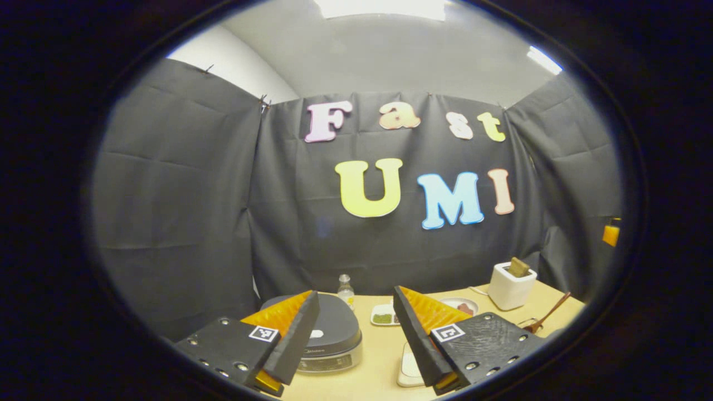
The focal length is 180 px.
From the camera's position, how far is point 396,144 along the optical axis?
3.086ft

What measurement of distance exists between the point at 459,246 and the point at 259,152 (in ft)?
4.41

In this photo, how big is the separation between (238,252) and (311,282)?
44.5cm

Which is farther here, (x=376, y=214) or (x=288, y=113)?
(x=288, y=113)

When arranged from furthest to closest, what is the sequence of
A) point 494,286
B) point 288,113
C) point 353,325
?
point 288,113 → point 494,286 → point 353,325

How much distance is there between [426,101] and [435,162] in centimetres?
55.8

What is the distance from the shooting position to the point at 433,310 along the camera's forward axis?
0.304 ft

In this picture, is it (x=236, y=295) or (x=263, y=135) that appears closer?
(x=236, y=295)

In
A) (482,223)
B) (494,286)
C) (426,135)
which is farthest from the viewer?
(426,135)

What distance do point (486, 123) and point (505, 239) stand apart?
90.9 cm

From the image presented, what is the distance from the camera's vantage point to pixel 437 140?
92.2 centimetres

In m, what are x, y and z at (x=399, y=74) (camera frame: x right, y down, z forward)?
(0.633, -2.169, 1.943)

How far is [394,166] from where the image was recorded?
0.90 metres

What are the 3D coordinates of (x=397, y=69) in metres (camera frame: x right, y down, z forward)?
(0.600, -2.187, 1.845)

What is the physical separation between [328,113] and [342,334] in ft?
4.06

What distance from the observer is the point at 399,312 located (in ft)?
0.38

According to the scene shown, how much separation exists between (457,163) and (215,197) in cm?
133.2

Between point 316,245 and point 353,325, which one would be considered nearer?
point 353,325

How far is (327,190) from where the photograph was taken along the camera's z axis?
0.92 metres

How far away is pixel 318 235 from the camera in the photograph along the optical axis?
0.89 metres

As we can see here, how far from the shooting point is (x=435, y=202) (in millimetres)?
863

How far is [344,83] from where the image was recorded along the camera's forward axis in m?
2.29

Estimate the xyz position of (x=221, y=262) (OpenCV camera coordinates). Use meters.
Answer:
(-0.673, 0.344, 0.647)
